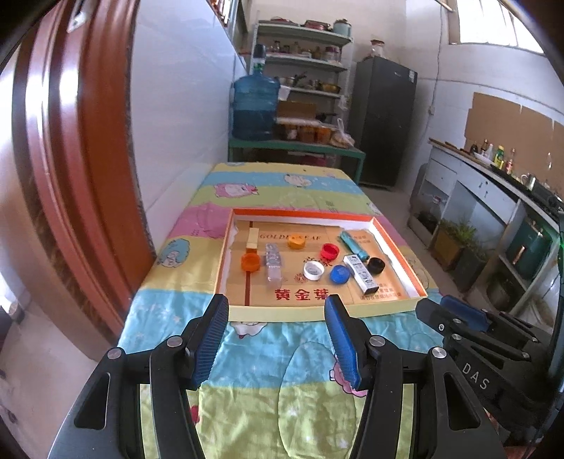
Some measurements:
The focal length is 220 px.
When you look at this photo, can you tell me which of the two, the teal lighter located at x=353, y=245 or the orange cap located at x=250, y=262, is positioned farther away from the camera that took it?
the teal lighter
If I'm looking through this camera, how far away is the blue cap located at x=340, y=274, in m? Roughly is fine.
roughly 0.31m
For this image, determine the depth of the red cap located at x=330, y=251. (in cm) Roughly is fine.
roughly 37cm
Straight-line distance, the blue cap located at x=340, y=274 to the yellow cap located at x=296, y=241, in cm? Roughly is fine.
roughly 10cm
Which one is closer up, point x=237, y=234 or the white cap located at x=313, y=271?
the white cap located at x=313, y=271
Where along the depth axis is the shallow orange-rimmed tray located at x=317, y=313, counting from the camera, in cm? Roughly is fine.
roughly 25cm
